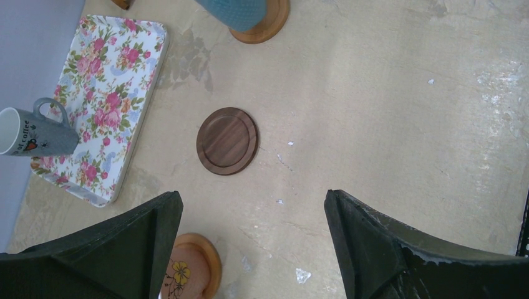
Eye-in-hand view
The dark coaster at pixel x=228, y=136 is the target; the vertical direction the orange coaster at pixel x=263, y=31 needs to travel in the image is down.
Sideways direction for the light blue cup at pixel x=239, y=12 to reach alignment with the gripper, in image terms: right.
Decreasing the gripper's distance from the dark coaster at pixel x=228, y=136 requires a lateral move to the left.
The way the dark coaster at pixel x=228, y=136 must go, vertically in the frame, to land at the light blue cup is up.
